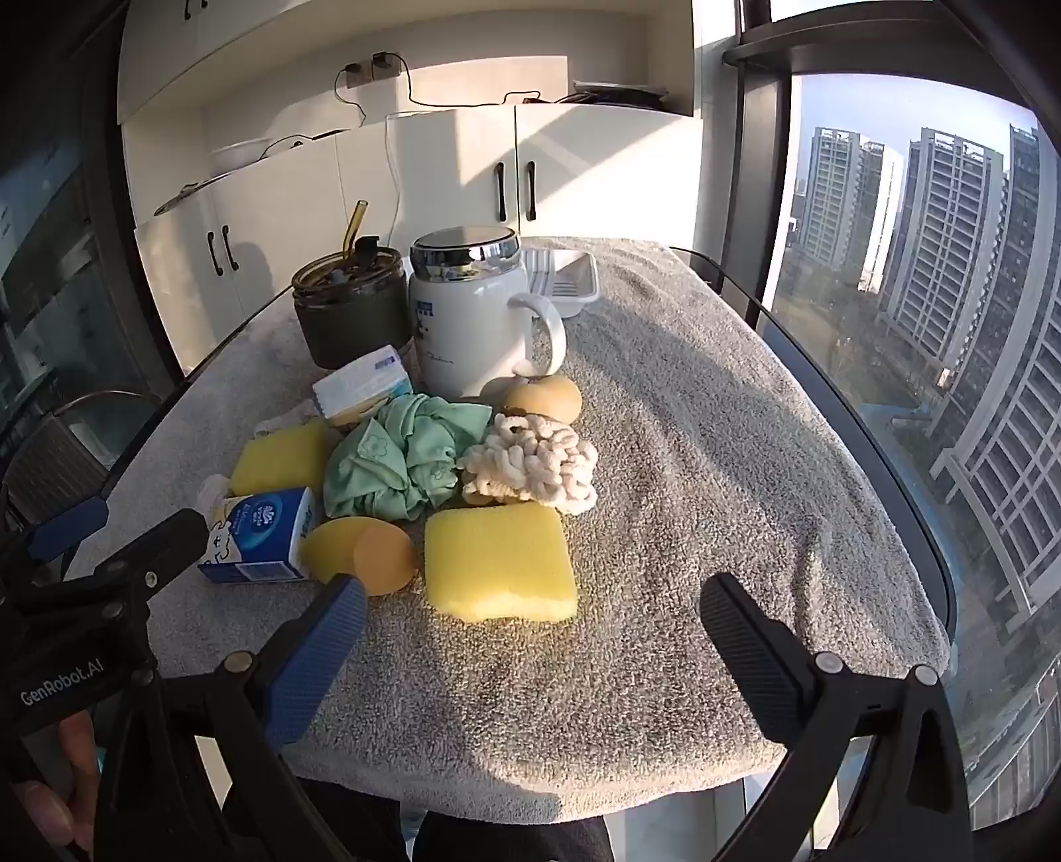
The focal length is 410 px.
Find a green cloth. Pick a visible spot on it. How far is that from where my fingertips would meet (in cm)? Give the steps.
Where the fingertips would meet: at (535, 572), depth ≈ 12.9 cm
Green cloth: at (396, 465), depth ≈ 20.2 cm
Forward = object depth - fingertip depth = 20.2 - 12.9 = 7.3 cm
Right of the fingertips ≈ -7.1 cm
Down from the fingertips ≈ -3.4 cm
Total distance = sqrt(forward^2 + right^2 + down^2) = sqrt(7.3^2 + (-7.1)^2 + (-3.4)^2) = 10.7 cm
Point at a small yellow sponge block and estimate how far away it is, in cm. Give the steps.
Position in the image: (495, 561)
Edges: (425, 562), (570, 561)
Size in pixels = sqrt((570 - 425)^2 + (562 - 561)^2) = 145 px
Physical size ≈ 6.5 cm
Depth = focal length * physical size / size in pixels = 410 * 6.5 / 145 = 18.4 cm
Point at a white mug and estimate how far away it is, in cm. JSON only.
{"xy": [473, 304], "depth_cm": 24.4}
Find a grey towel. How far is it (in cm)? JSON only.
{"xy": [613, 707], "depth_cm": 14.8}
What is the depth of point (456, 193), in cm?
70.1
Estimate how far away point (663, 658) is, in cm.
16.3
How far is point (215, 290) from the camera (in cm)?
79.4
